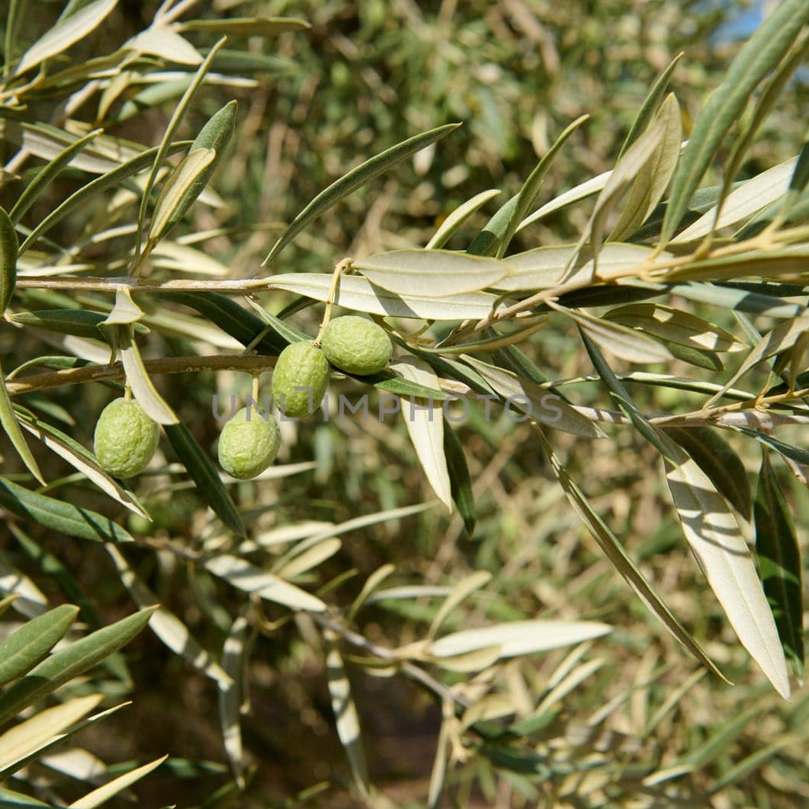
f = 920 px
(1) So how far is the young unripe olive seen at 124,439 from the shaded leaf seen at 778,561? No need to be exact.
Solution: 19 cm.
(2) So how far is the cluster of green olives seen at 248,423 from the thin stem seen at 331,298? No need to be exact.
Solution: 4 cm.
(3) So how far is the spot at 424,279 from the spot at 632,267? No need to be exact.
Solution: 5 cm.
